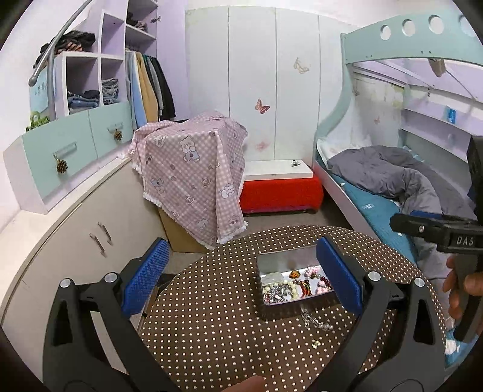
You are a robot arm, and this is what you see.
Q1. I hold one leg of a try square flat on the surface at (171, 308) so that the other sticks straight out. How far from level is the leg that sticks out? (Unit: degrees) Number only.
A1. 90

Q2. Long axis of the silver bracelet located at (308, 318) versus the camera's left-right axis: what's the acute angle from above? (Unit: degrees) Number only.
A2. 39

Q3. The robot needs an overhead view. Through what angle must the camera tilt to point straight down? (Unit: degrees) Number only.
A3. 58

